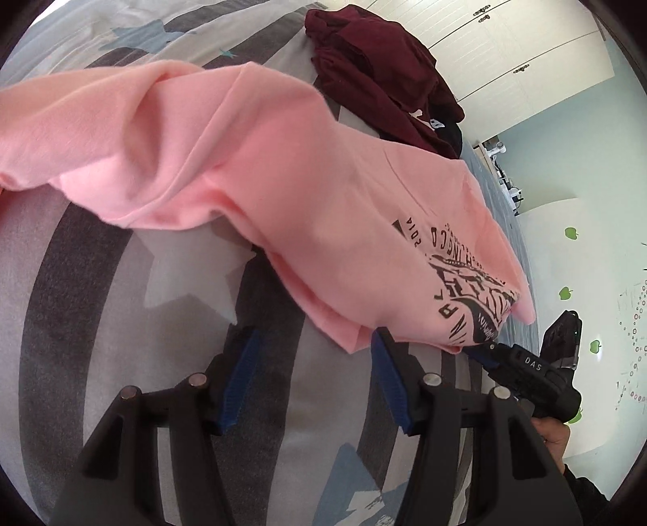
Prompt: Which one's nearer, the maroon garment near (376, 81) or the spot at (281, 350)?
Response: the spot at (281, 350)

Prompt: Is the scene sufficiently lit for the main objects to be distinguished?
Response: Yes, the scene is lit well enough for the main objects to be seen clearly.

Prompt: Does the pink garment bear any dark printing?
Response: Yes, dark lettering and a graphic are printed on the pink garment.

Prompt: Based on this photo, what's the distance between the spot at (281, 350) and the maroon garment near (376, 81), in cm?
Response: about 34.6 cm

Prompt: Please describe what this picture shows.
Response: A pink garment with dark printing is held up by a black gripper on the right above a bed with striped, star-patterned bedding, with another gripper's open jaws in the foreground, a maroon garment behind, and white cabinets and a pale green wall in the background.

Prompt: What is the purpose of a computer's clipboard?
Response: A clipboard temporarily stores copied or cut data so that it may be pasted elsewhere.

